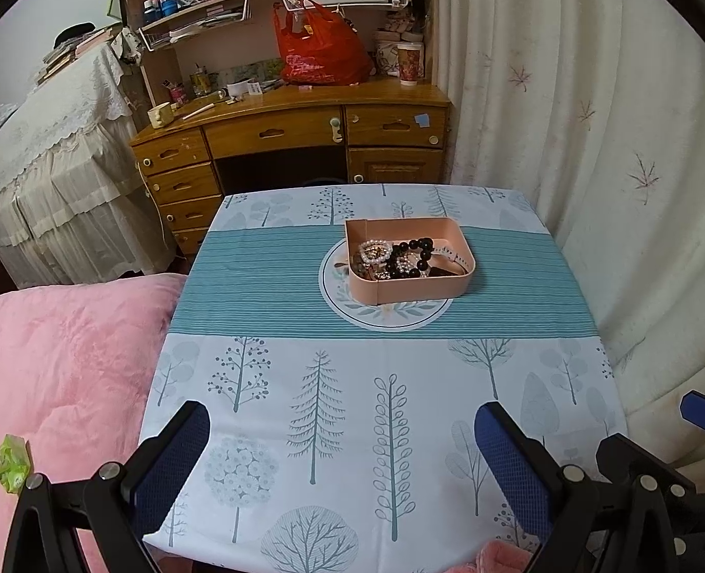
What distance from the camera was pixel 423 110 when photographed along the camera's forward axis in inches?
35.07

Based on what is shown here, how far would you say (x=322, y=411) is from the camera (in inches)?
13.28

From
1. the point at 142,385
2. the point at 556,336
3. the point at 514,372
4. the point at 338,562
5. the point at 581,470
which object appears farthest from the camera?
the point at 142,385

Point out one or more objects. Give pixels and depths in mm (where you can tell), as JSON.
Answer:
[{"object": "pink bedding", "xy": [58, 377]}, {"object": "table", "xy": [319, 429], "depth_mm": 323}, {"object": "wooden desk", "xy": [288, 137], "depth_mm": 977}, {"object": "pink box", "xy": [409, 274], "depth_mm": 418}]

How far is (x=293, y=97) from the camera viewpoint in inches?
36.81

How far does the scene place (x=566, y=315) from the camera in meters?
0.405

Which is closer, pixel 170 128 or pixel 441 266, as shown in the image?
pixel 441 266

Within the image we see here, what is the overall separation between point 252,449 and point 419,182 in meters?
1.045

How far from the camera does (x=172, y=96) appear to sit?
108.6cm

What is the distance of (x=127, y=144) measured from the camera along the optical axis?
3.263 feet

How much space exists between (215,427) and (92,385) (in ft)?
1.440

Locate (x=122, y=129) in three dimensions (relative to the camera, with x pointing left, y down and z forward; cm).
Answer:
(95.7, -69.9, 95.3)

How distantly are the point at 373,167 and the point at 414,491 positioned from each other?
1.016m

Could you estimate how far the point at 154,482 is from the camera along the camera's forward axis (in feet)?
0.203

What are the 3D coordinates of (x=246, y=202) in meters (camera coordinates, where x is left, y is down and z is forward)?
(0.219, -0.178, 0.617)

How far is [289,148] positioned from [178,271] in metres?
0.809

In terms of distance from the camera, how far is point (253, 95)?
39.88 inches
